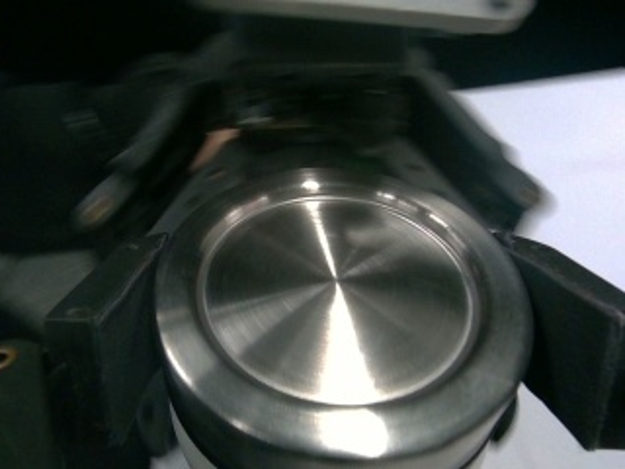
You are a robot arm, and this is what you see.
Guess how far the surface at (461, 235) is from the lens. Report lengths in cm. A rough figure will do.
8 cm

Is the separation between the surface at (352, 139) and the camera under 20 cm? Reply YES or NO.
YES

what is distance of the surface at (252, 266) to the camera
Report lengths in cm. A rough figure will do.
8 cm

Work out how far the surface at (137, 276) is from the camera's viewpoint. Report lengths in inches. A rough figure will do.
3 in

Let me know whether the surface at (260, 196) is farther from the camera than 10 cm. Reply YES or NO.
NO

